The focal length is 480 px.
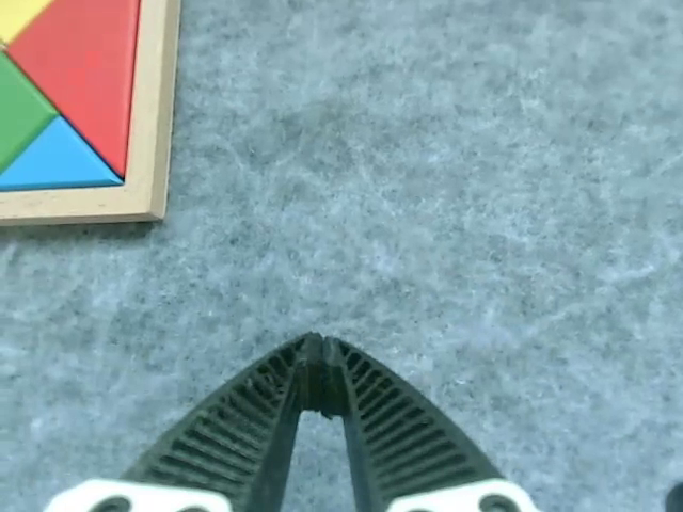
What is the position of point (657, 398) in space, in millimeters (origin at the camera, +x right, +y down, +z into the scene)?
(78, 36, 123)

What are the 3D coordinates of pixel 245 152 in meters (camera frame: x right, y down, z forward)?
(-0.034, -0.033, 0.153)

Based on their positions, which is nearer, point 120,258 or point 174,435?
point 174,435

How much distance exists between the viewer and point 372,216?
14.3 centimetres

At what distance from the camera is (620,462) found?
0.122 m

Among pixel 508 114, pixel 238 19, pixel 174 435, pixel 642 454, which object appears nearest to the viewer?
pixel 174 435

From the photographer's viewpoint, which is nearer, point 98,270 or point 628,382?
point 628,382

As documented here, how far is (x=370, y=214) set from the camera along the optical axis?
14.3 cm

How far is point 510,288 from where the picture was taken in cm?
13.3

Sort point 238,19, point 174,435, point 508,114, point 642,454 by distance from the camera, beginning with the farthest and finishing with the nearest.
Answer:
point 238,19
point 508,114
point 642,454
point 174,435

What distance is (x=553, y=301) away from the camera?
0.131 meters

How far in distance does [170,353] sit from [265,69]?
9.5 centimetres

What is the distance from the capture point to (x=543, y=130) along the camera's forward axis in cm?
13.9

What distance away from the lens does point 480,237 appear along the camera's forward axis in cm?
13.7

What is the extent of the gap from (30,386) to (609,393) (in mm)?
169

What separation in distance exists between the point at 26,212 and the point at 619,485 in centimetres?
18.7

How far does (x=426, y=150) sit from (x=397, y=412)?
0.263 ft

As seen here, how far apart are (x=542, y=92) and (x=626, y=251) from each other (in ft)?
0.169

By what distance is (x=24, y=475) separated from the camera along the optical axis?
5.74 inches

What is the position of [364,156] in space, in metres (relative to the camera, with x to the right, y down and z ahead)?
(0.003, -0.031, 0.146)

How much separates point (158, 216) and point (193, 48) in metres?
0.060

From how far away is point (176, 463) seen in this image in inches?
3.34
